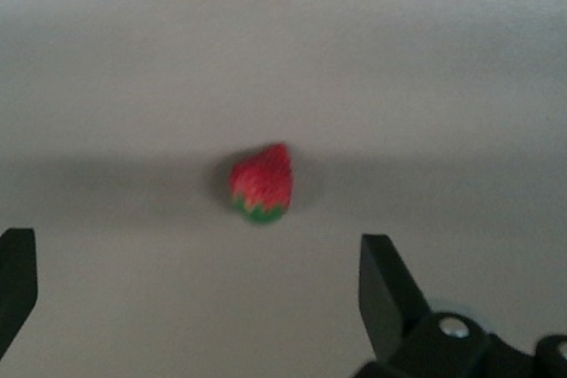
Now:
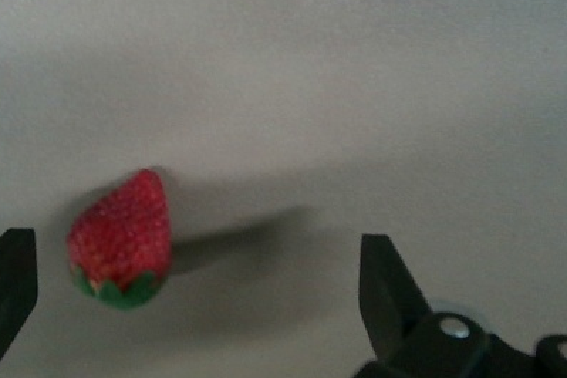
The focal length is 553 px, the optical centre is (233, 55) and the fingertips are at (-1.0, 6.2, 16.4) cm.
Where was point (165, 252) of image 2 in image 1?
[289, 195]
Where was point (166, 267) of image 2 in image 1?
[287, 206]
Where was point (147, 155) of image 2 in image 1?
[278, 134]
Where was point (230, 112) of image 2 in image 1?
[338, 116]
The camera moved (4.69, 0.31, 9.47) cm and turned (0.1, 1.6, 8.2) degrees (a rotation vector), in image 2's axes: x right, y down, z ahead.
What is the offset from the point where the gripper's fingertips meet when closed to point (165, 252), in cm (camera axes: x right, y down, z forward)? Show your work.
Match in image 1: (289, 195)
Lens distortion: small
Without the rotation = (289, 195) rotated by (-0.1, -1.6, -8.2) degrees = (293, 187)
Disparity in x = 293 − 165 = 128 px
Pixels from centre = 293 − 233 = 60 px
Depth = (focal length × move right − pixels from centre × move ahead) ÷ disparity = (553 × 4.69 − 60 × 9.47) ÷ 128 = (2593.57 − 568.2) ÷ 128 = 2025.37 ÷ 128 = 15.8 cm
Right of the camera = (x − centre x) × depth ÷ focal length = (165 − 233) × 15.8 ÷ 553 = -1.9 cm
Down from the camera = (y − centre y) × depth ÷ focal length = (252 − 55) × 15.8 ÷ 553 = 5.6 cm
From the fingertips = (right, down, depth) − fingertips = (-1.9, 5.6, 15.8) − (-1.0, 6.2, 16.4) = (-0.9, -0.6, -0.6) cm
Would closing now pinch that exact spot? yes
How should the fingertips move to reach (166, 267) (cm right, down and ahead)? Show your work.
Match in image 1: (287, 206)
Lens distortion: small
Without the rotation = (287, 206) rotated by (-0.1, -1.6, -8.2) degrees = (293, 198)
Disparity in x = 293 − 166 = 127 px
Pixels from centre = 293 − 233 = 60 px
Depth = (focal length × move right − pixels from centre × move ahead) ÷ disparity = (553 × 4.69 − 60 × 9.47) ÷ 127 = (2593.57 − 568.2) ÷ 127 = 2025.37 ÷ 127 = 15.9 cm
Right of the camera = (x − centre x) × depth ÷ focal length = (166 − 233) × 15.9 ÷ 553 = -1.9 cm
Down from the camera = (y − centre y) × depth ÷ focal length = (267 − 55) × 15.9 ÷ 553 = 6.1 cm
From the fingertips = (right, down, depth) − fingertips = (-1.9, 6.1, 15.9) − (-1.0, 6.2, 16.4) = (-0.9, -0.1, -0.5) cm
Would closing now pinch that exact spot? yes
